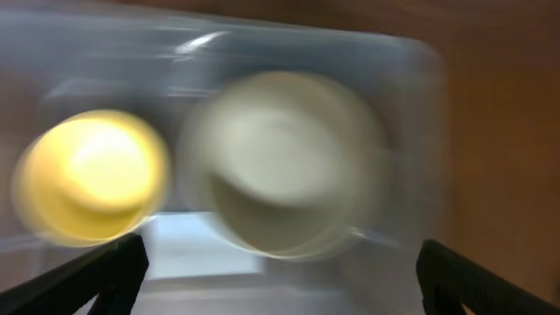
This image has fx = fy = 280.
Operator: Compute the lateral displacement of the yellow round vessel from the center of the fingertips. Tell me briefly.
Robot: Approximately 207 mm to the left.
